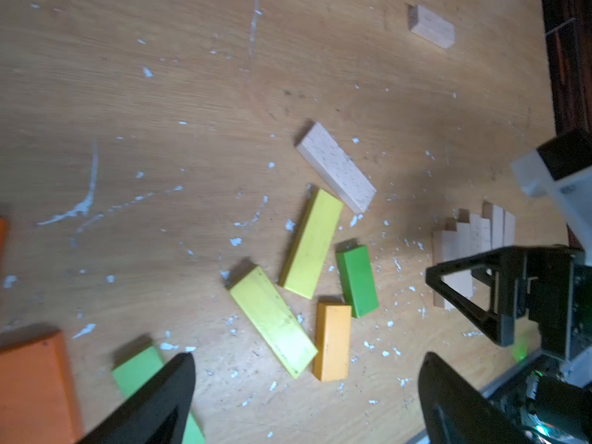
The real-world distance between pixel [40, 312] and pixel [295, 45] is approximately 27.4 cm.
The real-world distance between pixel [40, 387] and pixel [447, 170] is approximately 43.0 cm.
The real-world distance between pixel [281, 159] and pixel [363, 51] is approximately 16.7 cm.
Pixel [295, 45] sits 24.1 cm from the camera.
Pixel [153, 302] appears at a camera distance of 17.4 cm.
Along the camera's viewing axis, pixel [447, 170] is 34.0 cm out.
